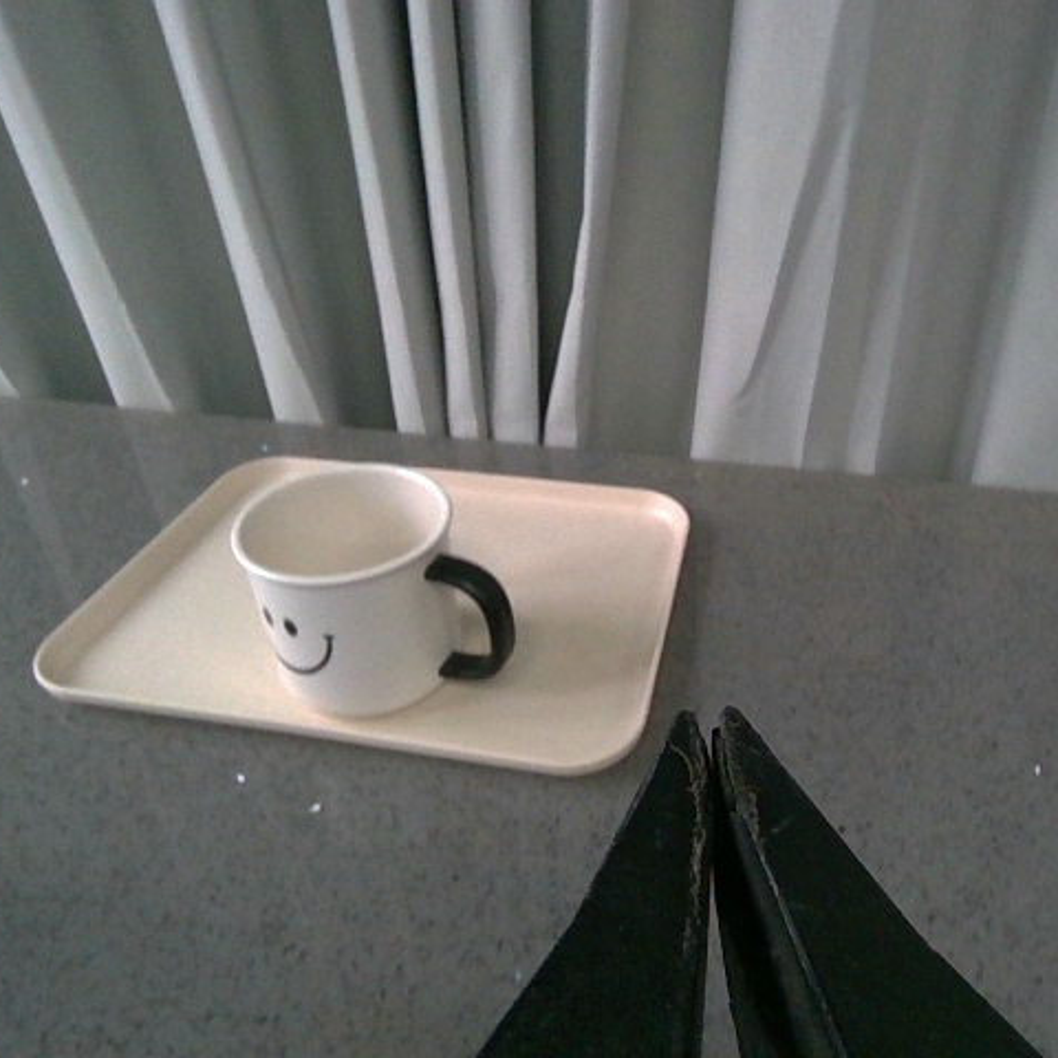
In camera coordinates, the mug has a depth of 44.2 cm.
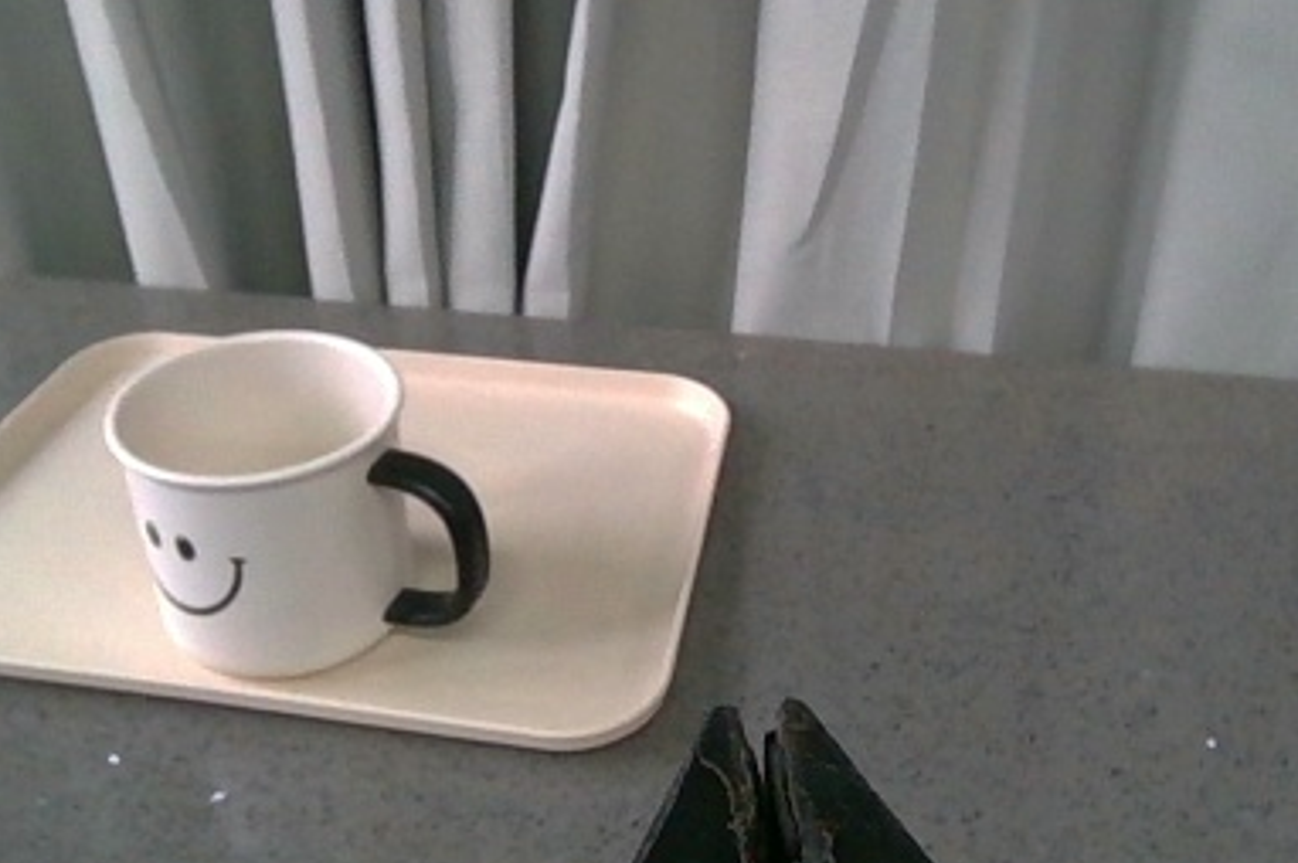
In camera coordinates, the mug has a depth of 49.1 cm.
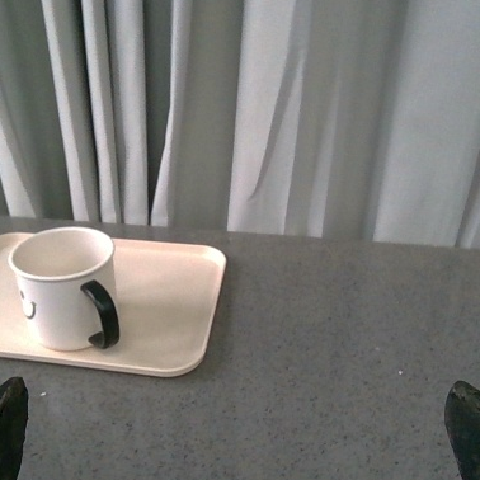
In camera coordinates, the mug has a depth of 44.2 cm.
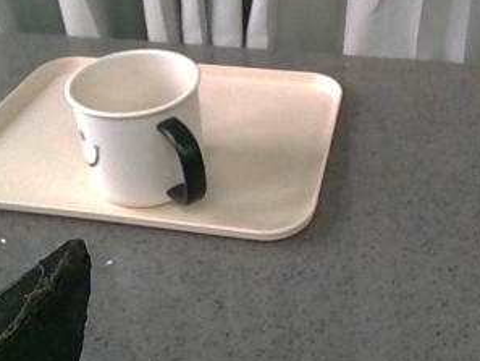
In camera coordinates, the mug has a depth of 42.5 cm.
